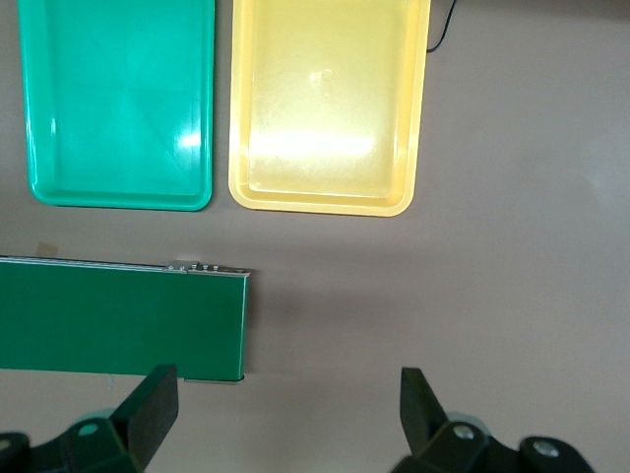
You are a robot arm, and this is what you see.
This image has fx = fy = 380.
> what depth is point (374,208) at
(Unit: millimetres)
About 552 millimetres
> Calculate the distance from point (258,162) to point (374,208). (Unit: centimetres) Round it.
About 18 centimetres
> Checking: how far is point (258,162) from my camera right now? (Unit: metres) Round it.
About 0.56 metres
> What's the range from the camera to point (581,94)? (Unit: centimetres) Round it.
About 56 centimetres
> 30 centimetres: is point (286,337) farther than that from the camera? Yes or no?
Yes
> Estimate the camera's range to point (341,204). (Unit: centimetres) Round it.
About 55 centimetres
